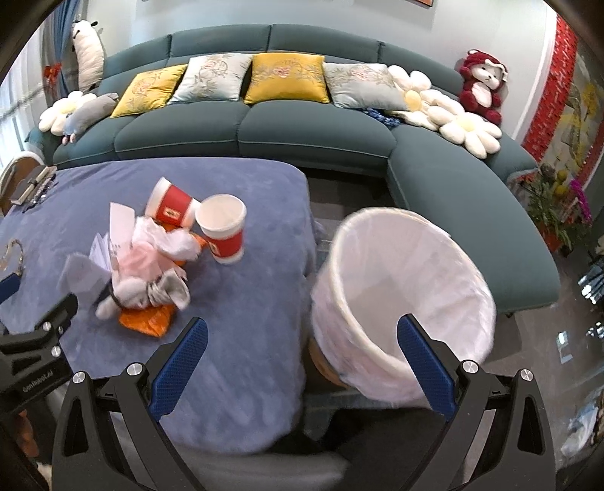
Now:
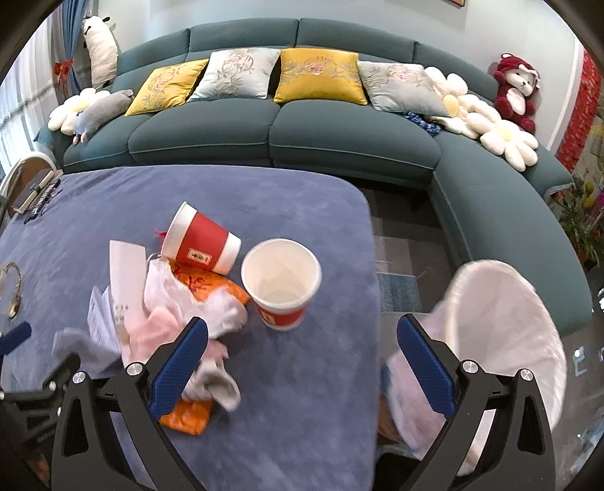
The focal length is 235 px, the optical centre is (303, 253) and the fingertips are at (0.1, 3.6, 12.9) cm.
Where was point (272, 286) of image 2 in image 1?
[216, 224]
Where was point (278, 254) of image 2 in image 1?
[222, 205]
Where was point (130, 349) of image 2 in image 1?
[118, 272]
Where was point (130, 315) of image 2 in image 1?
[121, 251]
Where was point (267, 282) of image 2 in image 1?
[214, 223]
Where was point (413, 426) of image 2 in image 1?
[331, 344]
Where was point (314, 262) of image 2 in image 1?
[241, 205]
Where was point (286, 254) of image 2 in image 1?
[227, 205]
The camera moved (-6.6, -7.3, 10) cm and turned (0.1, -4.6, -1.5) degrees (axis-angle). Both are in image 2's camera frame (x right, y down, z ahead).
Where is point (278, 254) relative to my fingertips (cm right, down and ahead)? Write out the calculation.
Match in image 1: (222, 205)
Lens distortion: too large to triangulate
Depth: about 21.2 cm
Right of the camera = (x - centre x) * depth / focal length = (278 - 303) * 21.2 / 235 = -2.3 cm
Down from the camera = (y - centre y) * depth / focal length = (254 - 253) * 21.2 / 235 = 0.1 cm
From the fingertips = (right, down, depth) - fingertips = (-2.3, 0.1, 21.2) - (0.1, 3.6, 12.9) = (-2.4, -3.5, 8.3) cm
Between the fingers? no
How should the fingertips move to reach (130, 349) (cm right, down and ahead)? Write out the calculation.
Match in image 1: (118, 272)
Lens distortion: too large to triangulate
Depth: about 17.1 cm
Right of the camera: about -17.3 cm
Down from the camera: about 9.5 cm
From the fingertips = (right, down, depth) - fingertips = (-17.3, 9.5, 17.1) - (0.1, 3.6, 12.9) = (-17.4, 5.9, 4.2) cm
Between the fingers? no
